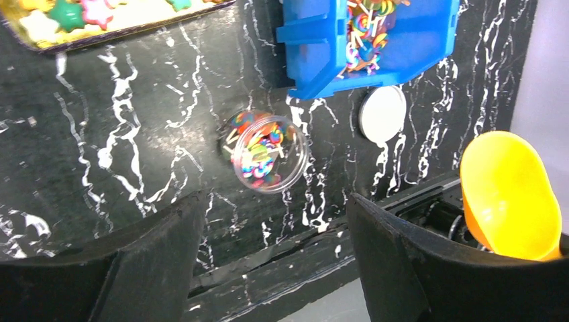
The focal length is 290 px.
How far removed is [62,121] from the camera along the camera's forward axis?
260mm

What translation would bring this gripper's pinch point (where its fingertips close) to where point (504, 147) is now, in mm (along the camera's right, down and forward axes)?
(149, -28, 37)

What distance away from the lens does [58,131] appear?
0.857ft

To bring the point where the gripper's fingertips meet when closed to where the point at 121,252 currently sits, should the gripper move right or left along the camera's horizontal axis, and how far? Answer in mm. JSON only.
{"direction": "left", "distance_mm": 37}

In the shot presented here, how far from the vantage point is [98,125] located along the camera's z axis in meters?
0.274

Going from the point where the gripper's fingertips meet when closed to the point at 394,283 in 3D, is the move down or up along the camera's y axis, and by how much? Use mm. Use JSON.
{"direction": "down", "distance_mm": 19}

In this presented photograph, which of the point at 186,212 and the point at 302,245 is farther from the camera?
the point at 302,245

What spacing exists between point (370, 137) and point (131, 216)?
33.1 centimetres

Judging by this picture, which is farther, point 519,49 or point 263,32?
point 519,49

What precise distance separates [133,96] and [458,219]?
536 mm

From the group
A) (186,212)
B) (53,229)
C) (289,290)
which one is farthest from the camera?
(289,290)

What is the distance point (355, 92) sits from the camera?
0.401 meters

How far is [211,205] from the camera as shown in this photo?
1.168ft

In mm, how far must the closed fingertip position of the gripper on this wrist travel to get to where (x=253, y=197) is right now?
235

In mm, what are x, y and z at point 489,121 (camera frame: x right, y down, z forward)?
(426, -87, 581)

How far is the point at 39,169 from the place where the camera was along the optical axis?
264 millimetres

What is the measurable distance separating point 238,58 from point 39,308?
0.979ft

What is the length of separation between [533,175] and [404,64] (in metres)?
0.197

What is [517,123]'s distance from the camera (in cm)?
64.0

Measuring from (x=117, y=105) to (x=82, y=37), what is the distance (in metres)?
0.063

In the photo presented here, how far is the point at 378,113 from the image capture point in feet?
1.393

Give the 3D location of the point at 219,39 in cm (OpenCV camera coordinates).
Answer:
(-6.2, -12.9, 30.0)

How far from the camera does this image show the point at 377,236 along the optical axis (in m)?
0.103

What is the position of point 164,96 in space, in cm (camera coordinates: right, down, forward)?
(-11.7, -6.8, 29.3)

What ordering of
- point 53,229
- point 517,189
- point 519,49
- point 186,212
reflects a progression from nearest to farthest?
1. point 186,212
2. point 517,189
3. point 53,229
4. point 519,49

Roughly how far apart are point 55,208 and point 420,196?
1.845 ft

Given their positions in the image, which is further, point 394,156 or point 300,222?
point 394,156
